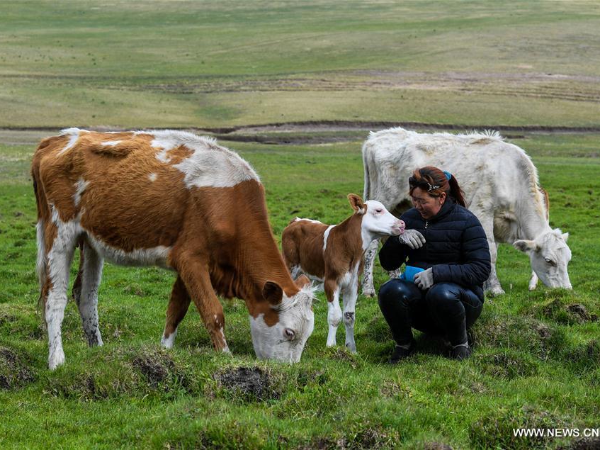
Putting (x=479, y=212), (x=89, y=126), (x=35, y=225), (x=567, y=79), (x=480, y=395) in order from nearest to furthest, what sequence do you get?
1. (x=480, y=395)
2. (x=479, y=212)
3. (x=35, y=225)
4. (x=89, y=126)
5. (x=567, y=79)

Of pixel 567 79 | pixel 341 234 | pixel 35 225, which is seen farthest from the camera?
pixel 567 79

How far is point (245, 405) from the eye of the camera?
697cm

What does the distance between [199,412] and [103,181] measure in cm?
404

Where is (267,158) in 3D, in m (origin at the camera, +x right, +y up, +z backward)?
(-1.59, 3.25, -37.73)

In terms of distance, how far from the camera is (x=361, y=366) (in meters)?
8.44

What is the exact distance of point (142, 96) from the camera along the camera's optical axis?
6018 cm

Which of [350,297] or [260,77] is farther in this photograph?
[260,77]

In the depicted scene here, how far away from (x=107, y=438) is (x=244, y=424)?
1.23 meters

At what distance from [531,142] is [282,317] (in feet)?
132

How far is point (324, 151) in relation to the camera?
42.2 m

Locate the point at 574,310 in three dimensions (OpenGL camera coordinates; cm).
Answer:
(381, -118, -1069)

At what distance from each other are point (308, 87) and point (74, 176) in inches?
2265

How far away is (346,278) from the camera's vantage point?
10.7 meters

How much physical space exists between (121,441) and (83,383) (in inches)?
54.9

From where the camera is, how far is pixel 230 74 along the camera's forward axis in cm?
7540

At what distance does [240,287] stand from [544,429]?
4064 mm

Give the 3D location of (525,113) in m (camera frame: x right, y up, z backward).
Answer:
(16.37, 8.11, -55.93)

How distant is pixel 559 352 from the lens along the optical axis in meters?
9.03

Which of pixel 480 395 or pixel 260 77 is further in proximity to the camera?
pixel 260 77

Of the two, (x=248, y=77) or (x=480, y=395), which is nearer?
(x=480, y=395)

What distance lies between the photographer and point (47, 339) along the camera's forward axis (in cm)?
1017

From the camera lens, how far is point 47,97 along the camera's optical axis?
5767 centimetres
